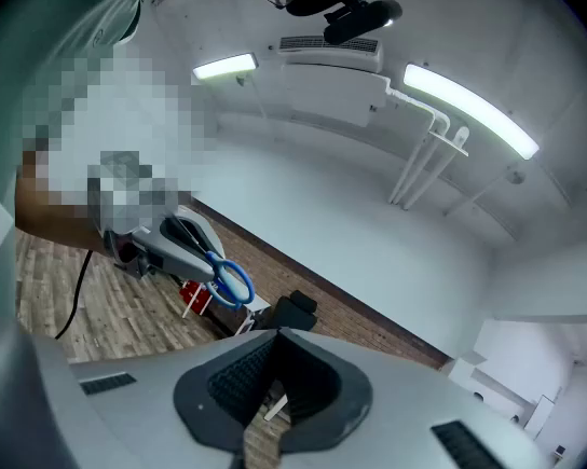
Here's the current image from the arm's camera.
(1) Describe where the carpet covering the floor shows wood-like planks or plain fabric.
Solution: The floor isn't carpeted; it has a wood-plank look.
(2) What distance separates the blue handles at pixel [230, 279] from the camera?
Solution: roughly 0.18 metres
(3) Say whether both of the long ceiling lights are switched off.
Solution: No, they are lit.
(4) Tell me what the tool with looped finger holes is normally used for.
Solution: It is a pair of scissors, normally used for cutting things such as paper or cloth.
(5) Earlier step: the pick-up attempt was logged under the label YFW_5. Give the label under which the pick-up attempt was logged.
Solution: The pick-up attempt was logged under the label YFW_5.
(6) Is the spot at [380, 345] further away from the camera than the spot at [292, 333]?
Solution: yes
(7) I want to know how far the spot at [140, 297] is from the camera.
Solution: roughly 1.36 metres
